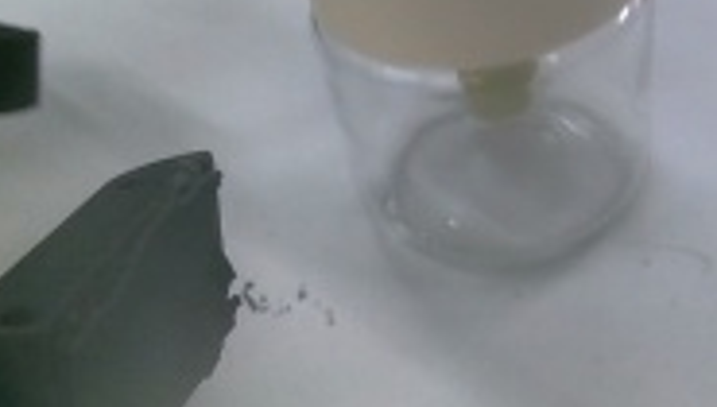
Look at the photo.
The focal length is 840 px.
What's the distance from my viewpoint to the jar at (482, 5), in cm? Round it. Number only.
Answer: 16
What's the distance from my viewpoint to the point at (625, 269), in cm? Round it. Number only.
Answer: 22
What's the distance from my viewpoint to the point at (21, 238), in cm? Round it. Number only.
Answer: 28
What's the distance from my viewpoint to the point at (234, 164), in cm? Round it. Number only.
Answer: 28
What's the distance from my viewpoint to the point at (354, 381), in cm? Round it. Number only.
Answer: 21
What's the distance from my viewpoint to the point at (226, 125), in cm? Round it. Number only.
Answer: 30
